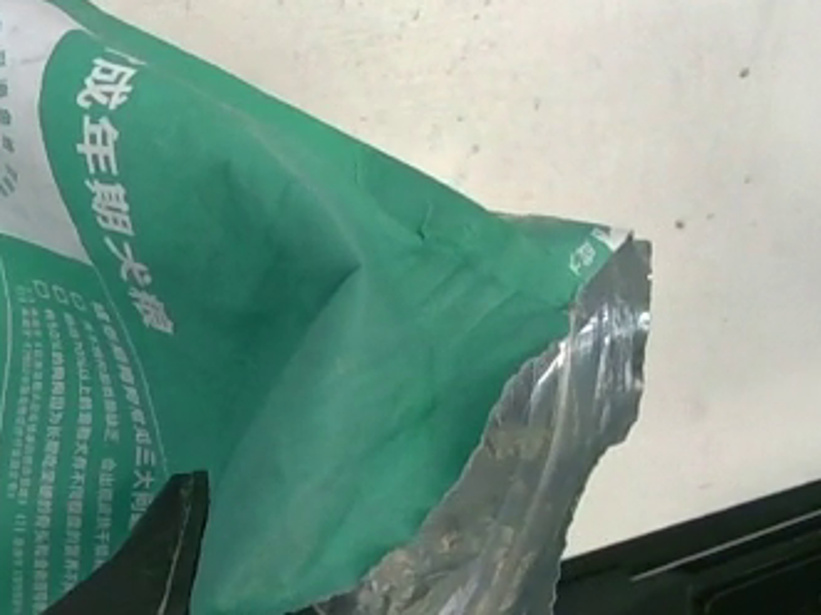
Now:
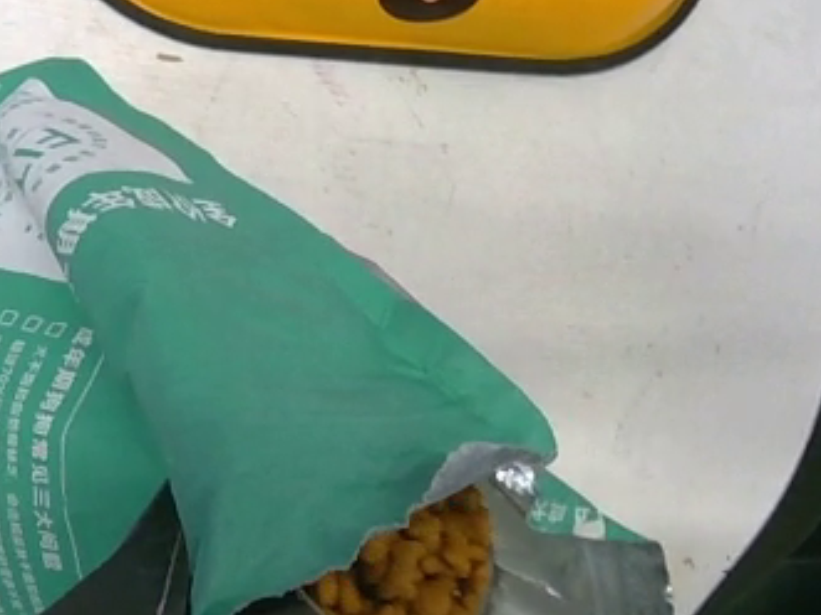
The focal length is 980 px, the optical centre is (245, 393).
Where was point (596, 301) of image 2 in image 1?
[388, 80]
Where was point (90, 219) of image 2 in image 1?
moved
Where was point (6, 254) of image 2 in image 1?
moved
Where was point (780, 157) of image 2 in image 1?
out of view
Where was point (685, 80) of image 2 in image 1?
out of view
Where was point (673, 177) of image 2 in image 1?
out of view
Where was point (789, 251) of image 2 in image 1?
out of view
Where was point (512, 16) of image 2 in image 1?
out of view
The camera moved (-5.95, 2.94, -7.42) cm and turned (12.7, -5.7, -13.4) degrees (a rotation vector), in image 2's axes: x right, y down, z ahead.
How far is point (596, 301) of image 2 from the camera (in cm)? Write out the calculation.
Same point in image 1: (388, 80)
Lens distortion: small
Without the rotation = (388, 80) rotated by (-12.7, 5.7, 13.4) degrees = (524, 353)
Shift in x = 524 - 596 = -72 px
Pixels from centre = 524 - 245 = 279 px
Depth = (focal length · move right - pixels from centre · move ahead) / shift = (980 · (-5.95) - 279 · (-7.42)) / (-72) = (-5831 - (-2070.18)) / (-72) = -3760.82 / (-72) = 52.2 cm
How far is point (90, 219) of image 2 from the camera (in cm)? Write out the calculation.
Same point in image 1: it moved, so can't triangulate
Estimated depth ≈ 14.8 cm
